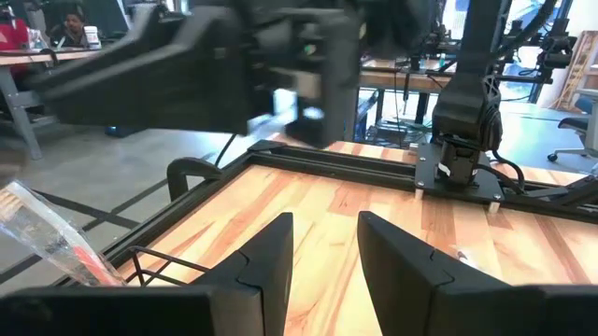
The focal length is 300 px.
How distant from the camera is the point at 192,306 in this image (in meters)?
0.035

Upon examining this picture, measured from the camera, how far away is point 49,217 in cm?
16.5

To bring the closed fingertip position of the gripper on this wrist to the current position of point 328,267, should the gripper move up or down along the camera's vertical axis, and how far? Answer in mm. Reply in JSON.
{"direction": "down", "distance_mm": 90}

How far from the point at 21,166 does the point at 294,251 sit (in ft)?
10.398

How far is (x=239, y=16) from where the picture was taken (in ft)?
0.447

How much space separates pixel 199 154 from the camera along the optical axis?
2.761 meters

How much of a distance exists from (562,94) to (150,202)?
448.4cm

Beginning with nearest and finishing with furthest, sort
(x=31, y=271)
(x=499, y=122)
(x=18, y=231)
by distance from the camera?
(x=18, y=231), (x=499, y=122), (x=31, y=271)

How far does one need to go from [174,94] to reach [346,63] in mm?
79

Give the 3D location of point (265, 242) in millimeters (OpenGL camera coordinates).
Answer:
(-9, -19, -79)

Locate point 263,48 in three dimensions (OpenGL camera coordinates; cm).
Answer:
(-1.8, 5.8, -14.3)

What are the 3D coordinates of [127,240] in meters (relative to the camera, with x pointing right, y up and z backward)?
(-0.208, -0.084, -0.360)

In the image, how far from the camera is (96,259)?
187 mm

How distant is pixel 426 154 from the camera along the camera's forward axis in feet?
1.872

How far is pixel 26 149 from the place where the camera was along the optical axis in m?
2.753

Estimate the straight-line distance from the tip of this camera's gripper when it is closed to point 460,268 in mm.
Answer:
51

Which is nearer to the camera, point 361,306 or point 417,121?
point 361,306

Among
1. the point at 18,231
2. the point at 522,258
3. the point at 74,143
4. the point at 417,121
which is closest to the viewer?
the point at 18,231

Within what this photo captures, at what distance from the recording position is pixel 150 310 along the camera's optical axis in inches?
1.38

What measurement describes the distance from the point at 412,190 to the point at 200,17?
0.435m

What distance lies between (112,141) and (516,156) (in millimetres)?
3816

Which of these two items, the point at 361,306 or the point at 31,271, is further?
the point at 31,271

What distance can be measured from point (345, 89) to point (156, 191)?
2297 mm

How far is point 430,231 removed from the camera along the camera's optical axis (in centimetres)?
40.0

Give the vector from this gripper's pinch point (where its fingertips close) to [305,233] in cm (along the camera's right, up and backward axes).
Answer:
(-0.5, -6.4, -28.8)

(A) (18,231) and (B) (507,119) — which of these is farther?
(B) (507,119)

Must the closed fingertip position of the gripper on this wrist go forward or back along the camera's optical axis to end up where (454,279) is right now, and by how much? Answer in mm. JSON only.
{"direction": "back", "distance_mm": 50}
